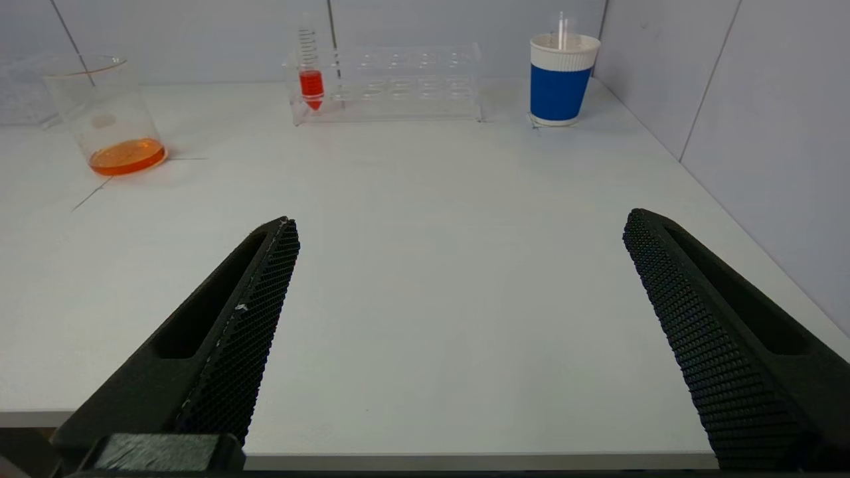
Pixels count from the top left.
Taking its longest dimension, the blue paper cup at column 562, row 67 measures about 88 mm.
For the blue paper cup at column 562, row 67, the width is 63 mm.
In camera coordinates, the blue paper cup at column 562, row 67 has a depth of 467 mm.
